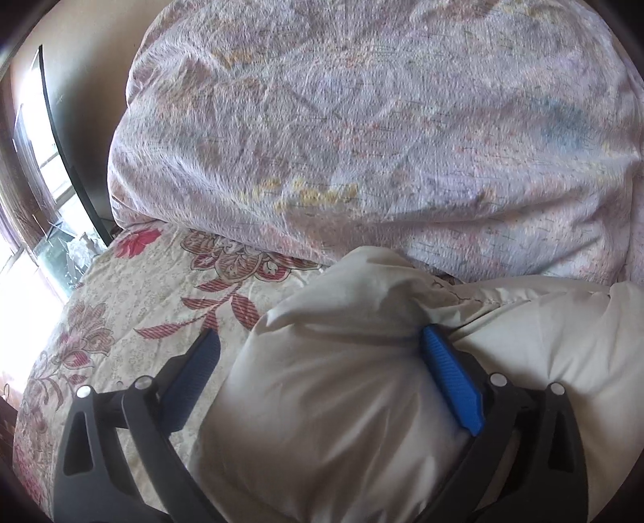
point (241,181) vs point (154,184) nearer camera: point (241,181)
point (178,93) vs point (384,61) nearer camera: point (384,61)
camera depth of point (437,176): 13.0cm
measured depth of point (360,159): 14.4cm
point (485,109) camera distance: 10.9cm
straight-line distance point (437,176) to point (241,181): 13.0cm
